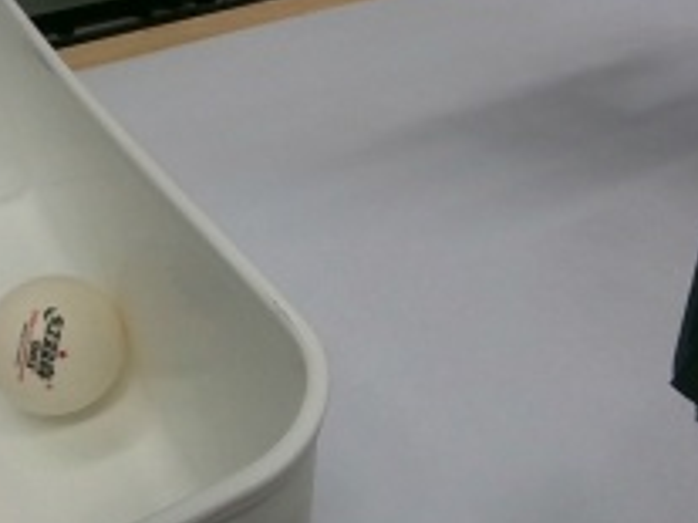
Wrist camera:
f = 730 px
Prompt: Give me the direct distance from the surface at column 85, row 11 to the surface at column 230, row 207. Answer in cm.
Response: Around 186.7 cm.

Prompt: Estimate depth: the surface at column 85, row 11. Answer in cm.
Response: I'd estimate 191.4 cm.

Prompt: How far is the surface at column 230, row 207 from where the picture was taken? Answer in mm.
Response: Close to 308 mm.

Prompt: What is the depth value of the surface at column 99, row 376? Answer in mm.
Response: It's about 201 mm away.

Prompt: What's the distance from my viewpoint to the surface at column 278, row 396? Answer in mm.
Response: 121 mm from the camera.

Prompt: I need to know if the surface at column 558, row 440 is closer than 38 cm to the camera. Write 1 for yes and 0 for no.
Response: 1

